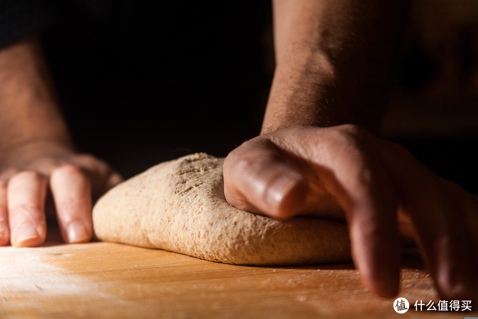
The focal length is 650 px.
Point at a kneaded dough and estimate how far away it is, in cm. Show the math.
Pixel: (210, 221)
Edges: (103, 197), (348, 250)
Span in pixels = sqrt((348 - 103)^2 + (250 - 197)^2) = 251 px
Actual span ≈ 16.5 cm
Depth = focal length * actual span / span in pixels = 650 * 16.5 / 251 = 42.7 cm
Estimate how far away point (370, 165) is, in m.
0.32
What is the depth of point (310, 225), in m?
0.41
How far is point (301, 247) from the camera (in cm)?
39.9
